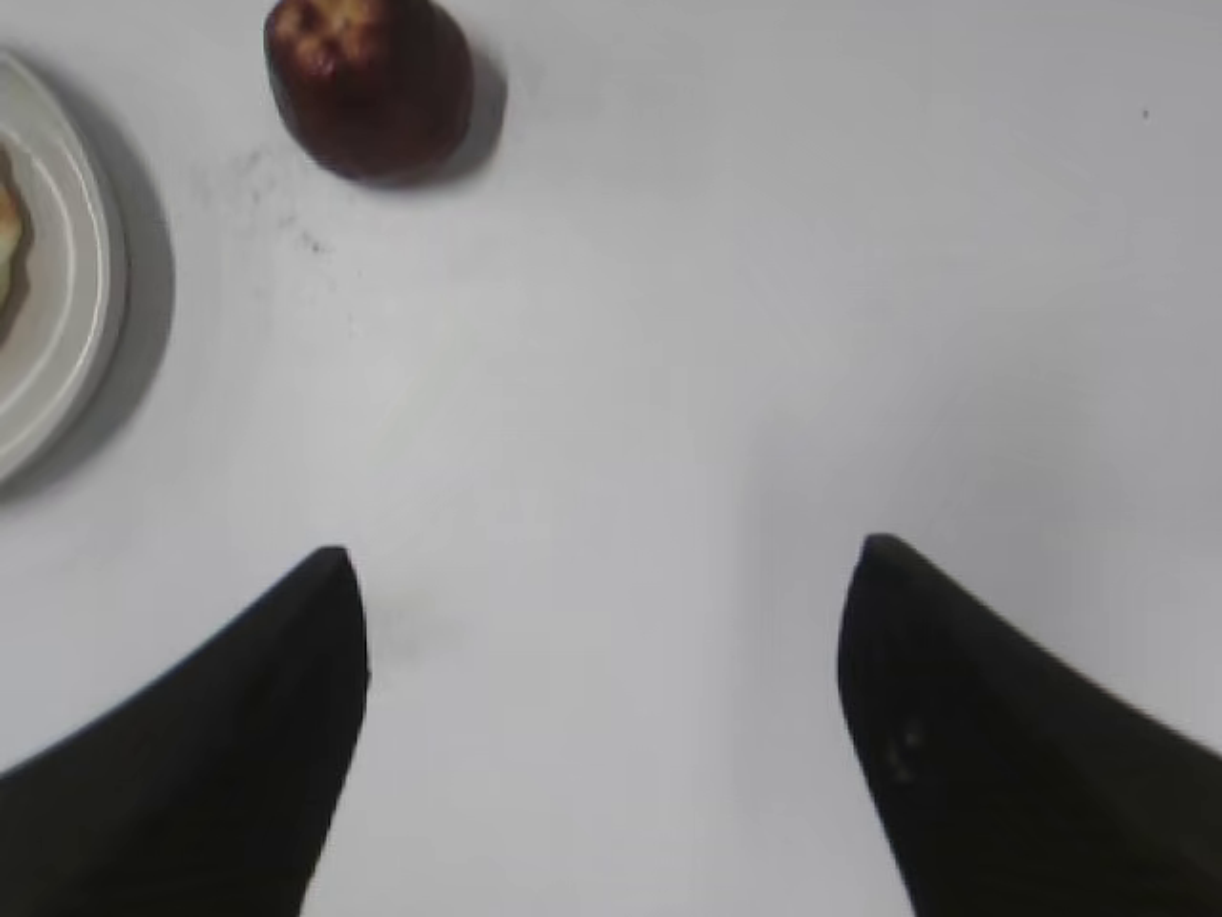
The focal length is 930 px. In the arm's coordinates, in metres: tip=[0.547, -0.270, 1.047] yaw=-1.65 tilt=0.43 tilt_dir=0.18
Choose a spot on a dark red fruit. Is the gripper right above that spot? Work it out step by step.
Dark red fruit: pixel (367, 81)
Going straight down, the gripper lands at: (669, 480)
Gap right in the image ≈ -0.093 m
Gap up in the image ≈ 0.133 m
Image right, in the arm's axes = (cos(yaw), sin(yaw)) = (cos(-1.65), sin(-1.65)) = (-0.079, -0.997)
Image up, in the arm's axes = (-sin(yaw), cos(yaw)) = (0.997, -0.079)
Move = gap right * image right + gap up * image up = -0.093 * (-0.079, -0.997) + 0.133 * (0.997, -0.079) = (0.140, 0.082) m
New position = tip + move = (0.547, -0.270) + (0.140, 0.082) = (0.687, -0.188) m
Distance to move = sqrt(0.140^2 + 0.082^2) = 0.162 m
Lined up (within 0.02 m)? 0.162 >= 0.02, so no
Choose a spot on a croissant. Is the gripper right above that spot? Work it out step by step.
Croissant: pixel (8, 239)
Going straight down, the gripper lands at: (669, 480)
Gap right in the image ≈ -0.247 m
Gap up in the image ≈ 0.094 m
Image right, in the arm's axes = (cos(yaw), sin(yaw)) = (cos(-1.65), sin(-1.65)) = (-0.079, -0.997)
Image up, in the arm's axes = (-sin(yaw), cos(yaw)) = (0.997, -0.079)
Move = gap right * image right + gap up * image up = -0.247 * (-0.079, -0.997) + 0.094 * (0.997, -0.079) = (0.113, 0.239) m
New position = tip + move = (0.547, -0.270) + (0.113, 0.239) = (0.660, -0.031) m
Distance to move = sqrt(0.113^2 + 0.239^2) = 0.264 m
Lined up (within 0.02 m)? 0.264 >= 0.02, so no
